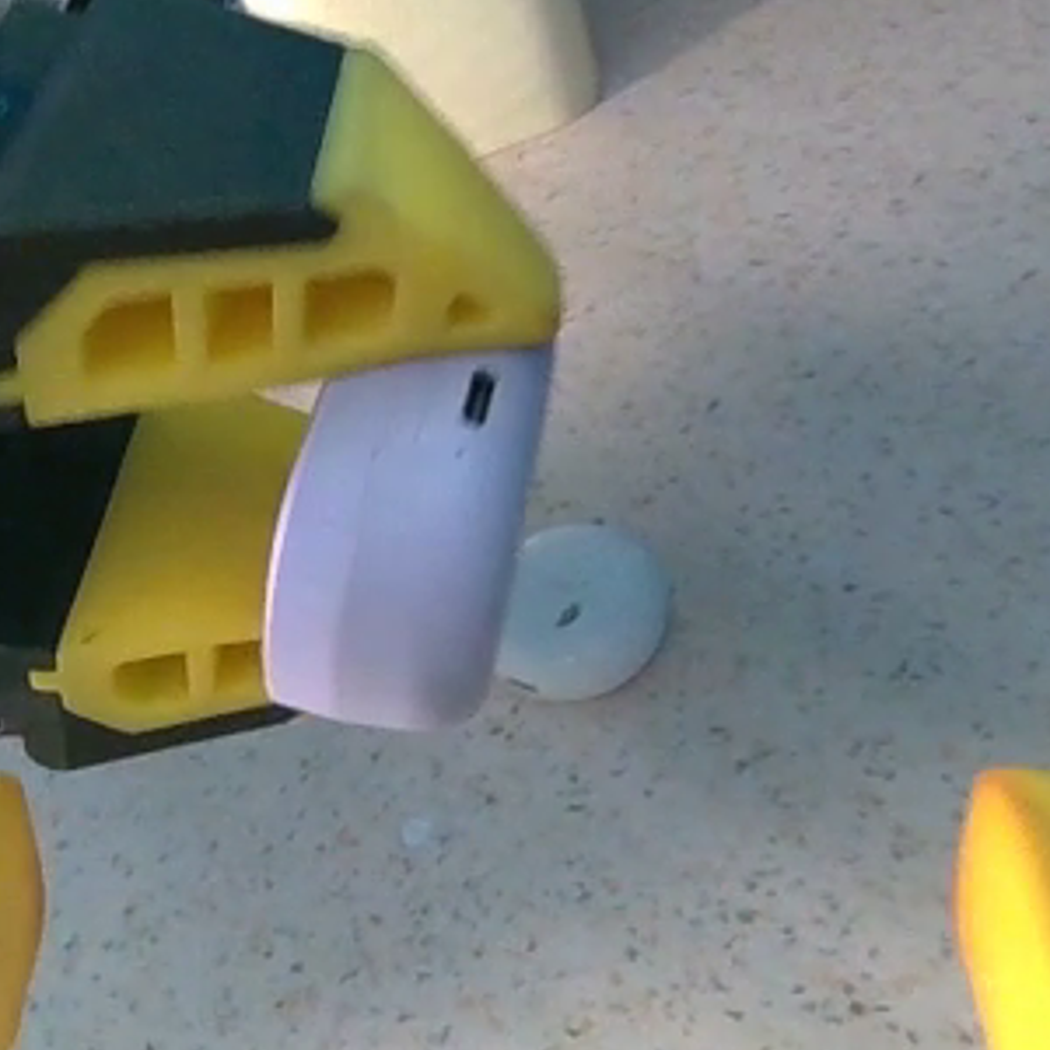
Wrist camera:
Prompt: What would a ruler say the lavender case at pixel <418, 533> is, lengthwise?
A: 94 millimeters
B: 43 millimeters
Response: B

Prompt: To pick up the lavender case at pixel <418, 533>, how wide is it across?
A: 16 millimeters
B: 6 millimeters
C: 10 millimeters
D: 28 millimeters
Response: D

